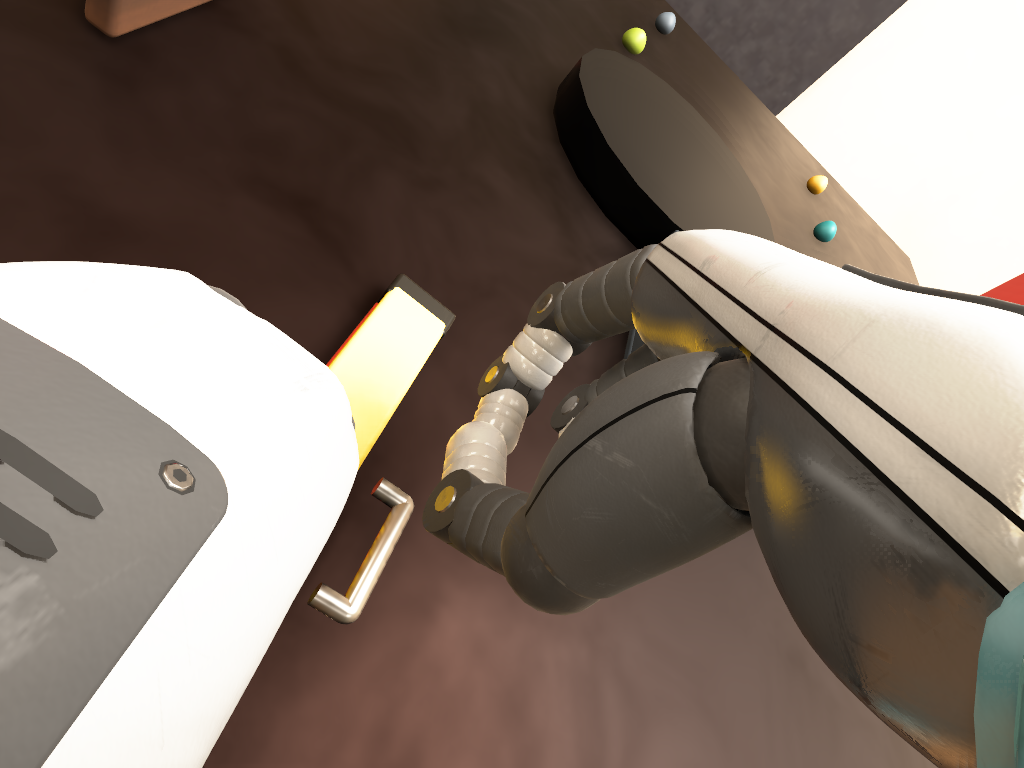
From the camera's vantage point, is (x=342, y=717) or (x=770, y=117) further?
(x=770, y=117)

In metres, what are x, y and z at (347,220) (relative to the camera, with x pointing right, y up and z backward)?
(-0.068, 0.068, -0.249)

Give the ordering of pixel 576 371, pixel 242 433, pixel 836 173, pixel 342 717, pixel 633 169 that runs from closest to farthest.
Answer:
pixel 242 433 < pixel 342 717 < pixel 576 371 < pixel 633 169 < pixel 836 173

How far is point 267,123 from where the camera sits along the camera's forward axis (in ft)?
0.816

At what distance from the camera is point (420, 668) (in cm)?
17.9

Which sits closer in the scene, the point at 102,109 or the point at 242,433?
the point at 242,433

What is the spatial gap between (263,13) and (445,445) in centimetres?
22.3

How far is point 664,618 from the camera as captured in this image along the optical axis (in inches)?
9.77

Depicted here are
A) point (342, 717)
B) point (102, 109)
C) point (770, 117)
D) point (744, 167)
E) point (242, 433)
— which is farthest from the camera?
point (770, 117)

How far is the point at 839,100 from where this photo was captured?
1.780 meters

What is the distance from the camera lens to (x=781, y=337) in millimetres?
79

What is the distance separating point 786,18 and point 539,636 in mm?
1907

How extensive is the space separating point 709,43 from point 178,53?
1.816 m

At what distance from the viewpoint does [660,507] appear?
87 millimetres

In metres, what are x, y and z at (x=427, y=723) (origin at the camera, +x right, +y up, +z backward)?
(-0.024, -0.097, -0.173)

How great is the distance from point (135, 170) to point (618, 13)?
563 mm

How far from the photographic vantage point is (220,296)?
8.5cm

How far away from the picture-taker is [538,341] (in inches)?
6.66

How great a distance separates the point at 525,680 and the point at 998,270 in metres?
2.442

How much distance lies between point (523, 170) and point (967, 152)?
6.680 feet

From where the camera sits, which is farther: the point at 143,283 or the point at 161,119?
the point at 161,119

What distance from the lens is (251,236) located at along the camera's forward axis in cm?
21.7

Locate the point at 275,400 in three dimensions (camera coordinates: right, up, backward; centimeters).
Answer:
(-2.8, -0.2, -7.1)
